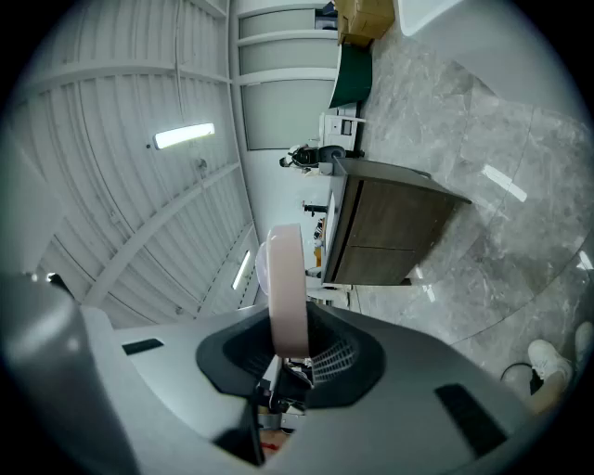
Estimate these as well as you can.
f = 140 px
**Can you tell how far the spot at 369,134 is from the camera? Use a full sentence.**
The spot at 369,134 sits 183 cm from the camera.

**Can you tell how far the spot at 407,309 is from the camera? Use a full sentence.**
The spot at 407,309 sits 93 cm from the camera.

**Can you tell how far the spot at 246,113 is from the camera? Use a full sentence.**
The spot at 246,113 sits 254 cm from the camera.

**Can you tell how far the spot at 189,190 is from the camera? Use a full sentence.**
The spot at 189,190 sits 193 cm from the camera.

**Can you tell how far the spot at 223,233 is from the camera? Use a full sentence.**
The spot at 223,233 sits 322 cm from the camera.

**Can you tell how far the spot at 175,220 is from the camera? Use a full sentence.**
The spot at 175,220 sits 182 cm from the camera.

